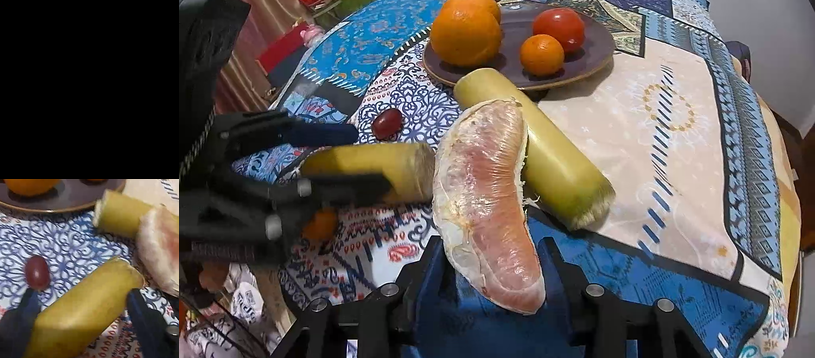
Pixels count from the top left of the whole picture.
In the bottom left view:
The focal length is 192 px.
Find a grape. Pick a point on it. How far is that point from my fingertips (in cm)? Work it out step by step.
Where the fingertips would meet: at (83, 293), depth ≈ 13.1 cm
Grape: at (37, 272), depth ≈ 13.8 cm
Ahead = object depth − fingertip depth = 13.8 − 13.1 = 0.7 cm
Right of the fingertips ≈ -3.4 cm
Down from the fingertips ≈ -1.3 cm
Distance = √(ahead² + right² + down²) = √(0.7² + (-3.4)² + (-1.3)²) = 3.7 cm
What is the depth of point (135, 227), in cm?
16.0
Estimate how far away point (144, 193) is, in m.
0.228
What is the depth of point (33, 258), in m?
0.145
